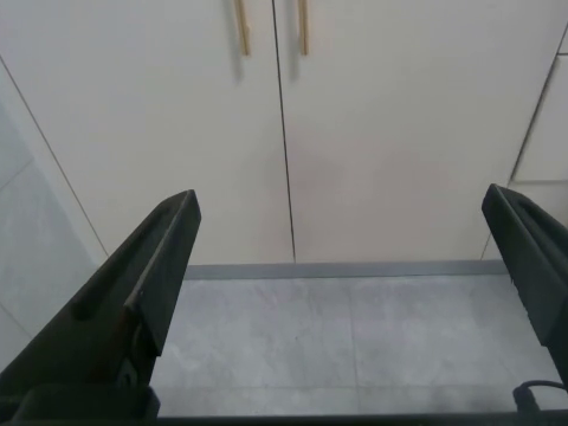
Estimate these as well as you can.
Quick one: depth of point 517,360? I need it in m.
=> Roughly 0.764 meters.
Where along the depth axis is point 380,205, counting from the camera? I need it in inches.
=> Maybe 29.3 inches.
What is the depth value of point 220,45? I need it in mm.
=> The camera is 557 millimeters from point 220,45.
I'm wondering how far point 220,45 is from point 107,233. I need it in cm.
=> They're about 46.4 centimeters apart.
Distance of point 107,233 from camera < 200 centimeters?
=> yes
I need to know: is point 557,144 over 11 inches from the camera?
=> yes
